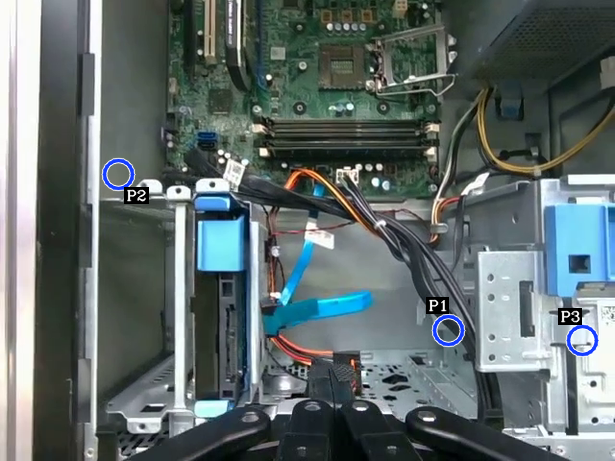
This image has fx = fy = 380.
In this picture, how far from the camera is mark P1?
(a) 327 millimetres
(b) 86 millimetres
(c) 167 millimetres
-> (a)
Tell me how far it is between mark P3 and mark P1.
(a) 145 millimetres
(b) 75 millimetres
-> (a)
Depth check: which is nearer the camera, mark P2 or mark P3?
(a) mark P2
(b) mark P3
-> (b)
